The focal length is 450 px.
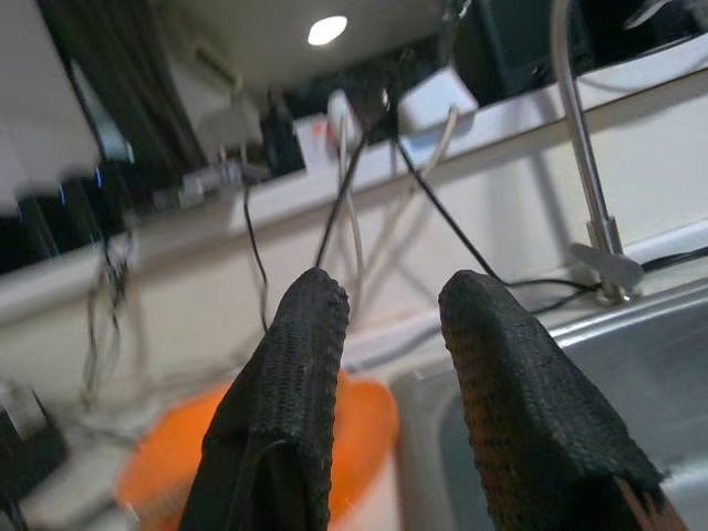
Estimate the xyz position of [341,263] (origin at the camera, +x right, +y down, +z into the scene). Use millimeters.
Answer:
(-18, -4, 538)

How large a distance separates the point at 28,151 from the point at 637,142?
1166 millimetres

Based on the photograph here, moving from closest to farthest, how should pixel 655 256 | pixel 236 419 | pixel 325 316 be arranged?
pixel 236 419 → pixel 325 316 → pixel 655 256

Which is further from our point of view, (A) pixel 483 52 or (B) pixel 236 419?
(A) pixel 483 52

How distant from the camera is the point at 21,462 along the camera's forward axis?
0.506m

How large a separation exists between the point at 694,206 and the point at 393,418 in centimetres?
43.5

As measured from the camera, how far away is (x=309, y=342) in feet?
0.245

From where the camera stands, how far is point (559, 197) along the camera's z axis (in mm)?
515

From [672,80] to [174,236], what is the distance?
0.576 metres

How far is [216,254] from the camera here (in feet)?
1.785

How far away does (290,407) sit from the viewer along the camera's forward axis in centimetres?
6.2

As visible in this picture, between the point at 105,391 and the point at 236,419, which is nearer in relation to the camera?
the point at 236,419

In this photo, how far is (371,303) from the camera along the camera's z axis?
0.548 metres

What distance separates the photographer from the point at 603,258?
433mm

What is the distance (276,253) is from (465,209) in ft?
0.764

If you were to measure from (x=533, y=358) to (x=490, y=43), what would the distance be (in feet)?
1.982

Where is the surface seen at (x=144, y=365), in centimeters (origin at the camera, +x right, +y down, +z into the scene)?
(-27.6, 12.9, 57.5)

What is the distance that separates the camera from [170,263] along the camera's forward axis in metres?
0.553

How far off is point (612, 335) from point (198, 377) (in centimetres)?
46.9

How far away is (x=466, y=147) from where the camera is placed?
1.580 feet

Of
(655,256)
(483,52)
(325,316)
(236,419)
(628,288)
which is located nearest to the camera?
(236,419)

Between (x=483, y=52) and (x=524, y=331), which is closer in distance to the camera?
(x=524, y=331)

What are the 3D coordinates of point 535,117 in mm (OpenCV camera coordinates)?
(193, -161, 473)
